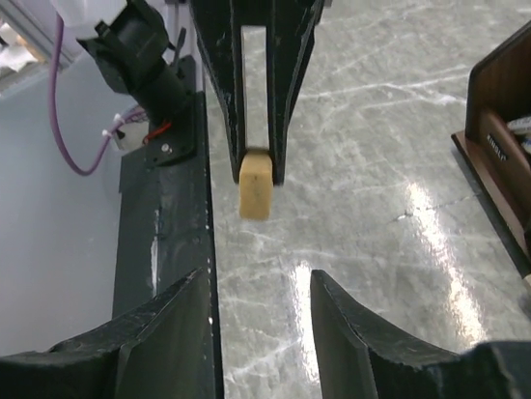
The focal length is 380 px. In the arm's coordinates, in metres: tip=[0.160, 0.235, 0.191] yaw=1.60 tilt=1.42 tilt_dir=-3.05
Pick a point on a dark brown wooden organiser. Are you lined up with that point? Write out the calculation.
Dark brown wooden organiser: pixel (524, 79)
Spot straight below the gripper: (350, 363)
Error right in the picture ≈ 0.161 m
Error up in the picture ≈ 0.175 m
Picture right, in the arm's axes = (cos(yaw), sin(yaw)) = (cos(1.60), sin(1.60)) = (-0.029, 1.000)
Picture up, in the arm's axes = (-sin(yaw), cos(yaw)) = (-1.000, -0.029)
Move = error right × picture right + error up × picture up = 0.161 × (-0.029, 1.000) + 0.175 × (-1.000, -0.029) = (-0.180, 0.156) m
Target = tip + move = (0.160, 0.235) + (-0.180, 0.156) = (-0.020, 0.391) m
Length of the move = √((-0.180)² + 0.156²) = 0.238 m
Lined up (within 0.02 m)? 0.238 ≥ 0.02, so no
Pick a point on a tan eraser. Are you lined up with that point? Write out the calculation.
Tan eraser: pixel (256, 171)
Spot straight below the gripper: (350, 363)
Error right in the picture ≈ 0.007 m (measured parallel to the ground, though from here the point appears left of the landing spot)
Error up in the picture ≈ 0.037 m
Picture right, in the arm's axes = (cos(yaw), sin(yaw)) = (cos(1.60), sin(1.60)) = (-0.029, 1.000)
Picture up, in the arm's axes = (-sin(yaw), cos(yaw)) = (-1.000, -0.029)
Move = error right × picture right + error up × picture up = 0.007 × (-0.029, 1.000) + 0.037 × (-1.000, -0.029) = (-0.037, 0.006) m
Target = tip + move = (0.160, 0.235) + (-0.037, 0.006) = (0.123, 0.241) m
Length of the move = √((-0.037)² + 0.006²) = 0.037 m
Lined up (within 0.02 m)? 0.037 ≥ 0.02, so no
